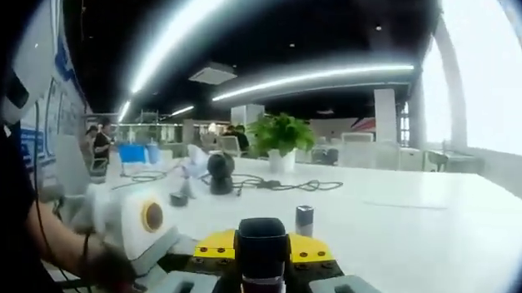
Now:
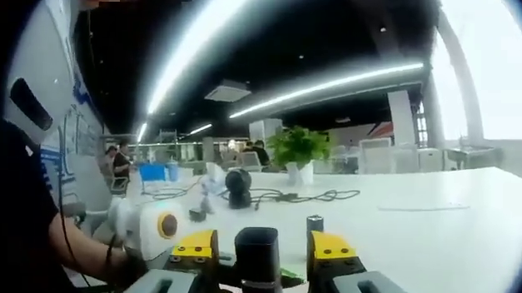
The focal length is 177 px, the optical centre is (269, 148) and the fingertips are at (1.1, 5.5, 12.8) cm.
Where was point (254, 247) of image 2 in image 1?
[259, 240]
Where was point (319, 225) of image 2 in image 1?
[309, 216]
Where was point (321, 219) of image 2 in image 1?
[311, 209]
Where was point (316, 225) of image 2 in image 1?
[306, 215]
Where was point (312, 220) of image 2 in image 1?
[302, 210]
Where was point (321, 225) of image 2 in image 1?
[311, 215]
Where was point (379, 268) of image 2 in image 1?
[358, 268]
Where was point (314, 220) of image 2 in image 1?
[304, 210]
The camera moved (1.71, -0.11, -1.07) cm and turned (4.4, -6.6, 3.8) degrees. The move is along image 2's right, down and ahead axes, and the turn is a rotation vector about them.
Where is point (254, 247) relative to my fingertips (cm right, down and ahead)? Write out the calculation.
Same point in image 1: (259, 240)
Lens distortion: large, but it has little effect on this depth
Corrected for the turn = (259, 240) rotated by (-4.4, 6.6, -3.8) degrees = (286, 258)
Disparity in x = 286 - 254 = 32 px
Pixels from centre = 286 - 269 = 17 px
Depth = (focal length · move right - pixels from centre · move ahead) / disparity = (177 · 1.71 - 17 · (-1.07)) / 32 = (302.67 - (-18.19)) / 32 = 320.86 / 32 = 10.0 cm
Right of the camera ≈ -0.9 cm
Down from the camera ≈ 6.3 cm
From the fingertips = (right, down, depth) - fingertips = (-0.9, 6.3, 10.0) - (1.1, 5.5, 12.8) = (-2.0, 0.8, -2.8) cm
Between the fingers? maybe
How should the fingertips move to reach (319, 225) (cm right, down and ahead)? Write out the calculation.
Same point in image 1: (309, 216)
Lens distortion: too large to triangulate
Depth ≈ 24.7 cm
Right of the camera ≈ 7.7 cm
Down from the camera ≈ 12.0 cm
From the fingertips = (right, down, depth) - fingertips = (7.7, 12.0, 24.7) - (1.1, 5.5, 12.8) = (6.6, 6.5, 11.9) cm
Between the fingers? no
